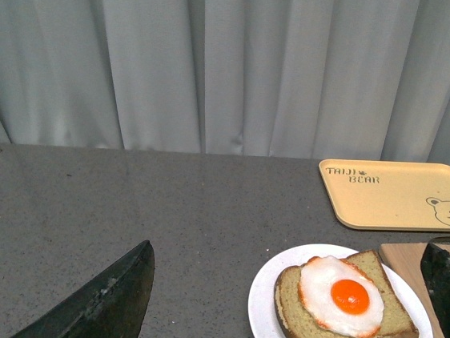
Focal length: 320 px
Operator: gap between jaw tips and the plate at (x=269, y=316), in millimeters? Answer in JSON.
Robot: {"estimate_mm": 280}
